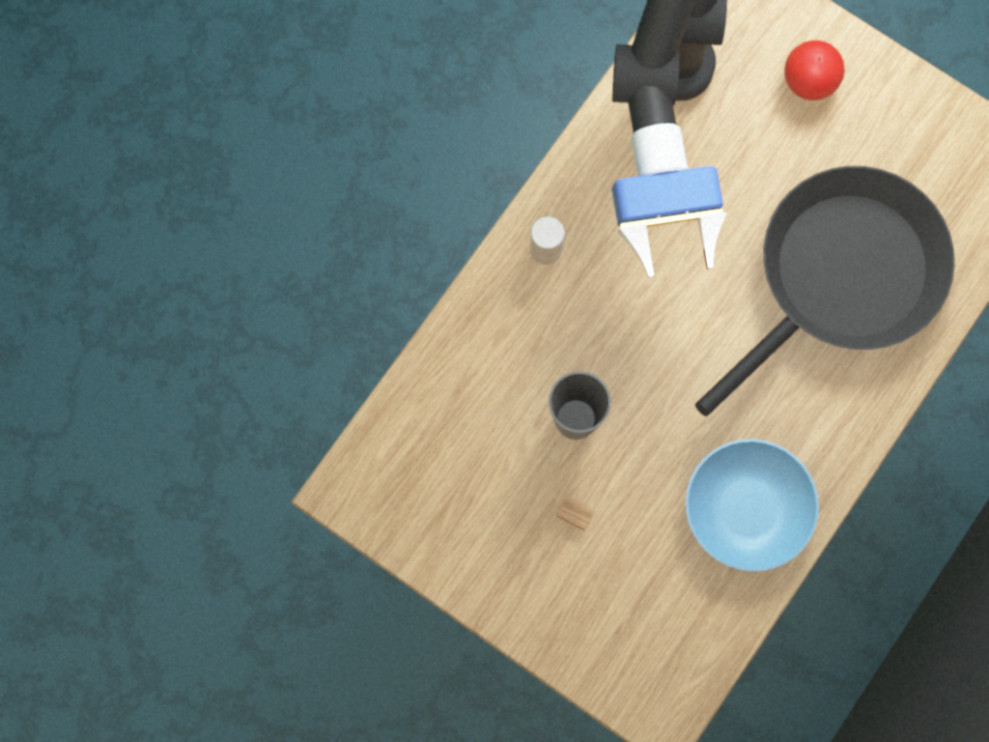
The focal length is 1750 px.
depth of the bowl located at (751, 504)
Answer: 2.2 m.
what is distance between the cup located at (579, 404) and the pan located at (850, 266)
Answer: 0.4 m.
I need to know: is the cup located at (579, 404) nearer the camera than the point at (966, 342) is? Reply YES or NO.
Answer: YES.
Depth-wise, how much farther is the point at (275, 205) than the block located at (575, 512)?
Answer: 0.8 m.
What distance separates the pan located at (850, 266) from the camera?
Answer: 2.2 m.
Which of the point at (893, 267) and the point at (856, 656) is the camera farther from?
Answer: The point at (856, 656).
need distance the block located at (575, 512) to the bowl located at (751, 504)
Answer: 0.2 m.
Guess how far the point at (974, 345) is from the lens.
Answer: 2.9 m.
